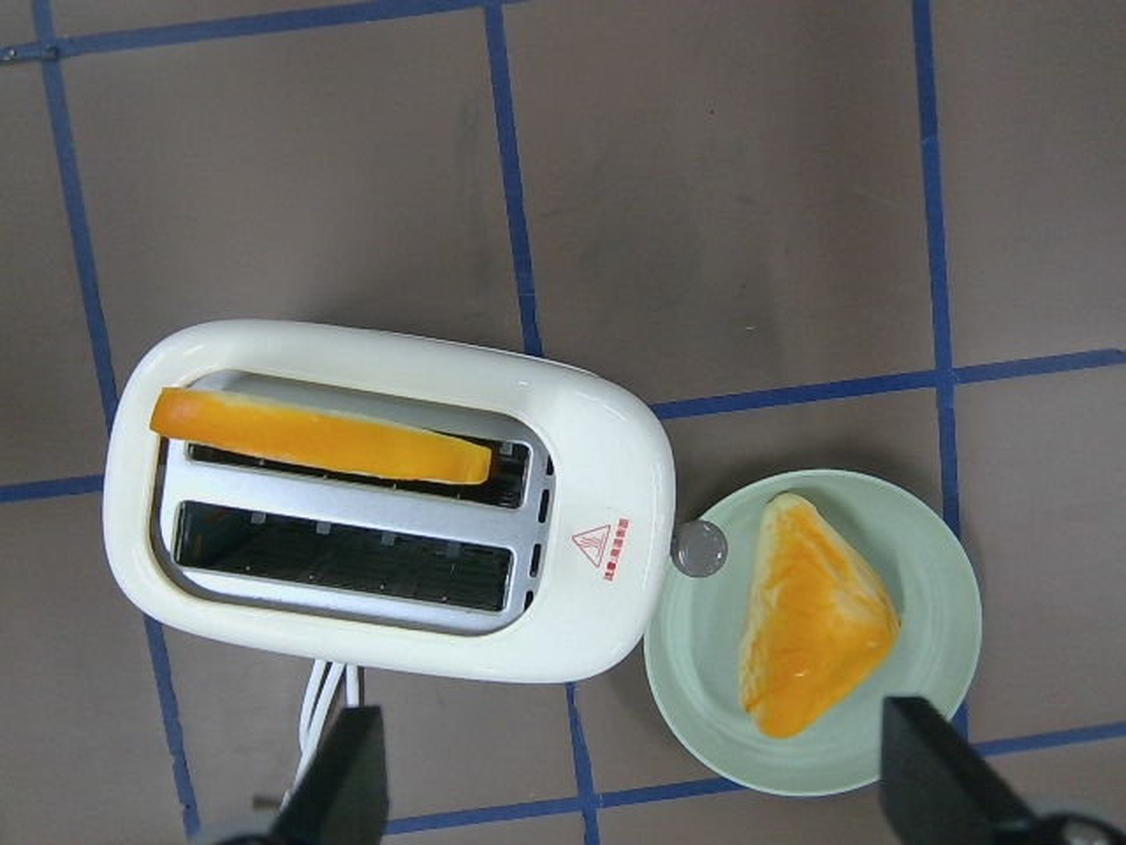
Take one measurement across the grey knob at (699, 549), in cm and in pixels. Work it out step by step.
Actual size ≈ 2.4 cm
Opposite edges: (699, 520), (699, 578)
Size in pixels = 578 - 520 = 58 px
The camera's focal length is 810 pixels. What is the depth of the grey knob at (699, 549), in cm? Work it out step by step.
Depth = focal length * actual size / size in pixels = 810 * 2.4 / 58 = 33.5 cm
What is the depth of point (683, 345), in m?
0.476
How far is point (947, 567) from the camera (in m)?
0.482
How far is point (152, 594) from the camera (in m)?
0.312
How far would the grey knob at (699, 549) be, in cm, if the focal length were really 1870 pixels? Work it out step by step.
Depth = focal length * actual size / size in pixels = 1870 * 2.4 / 58 = 77.4 cm
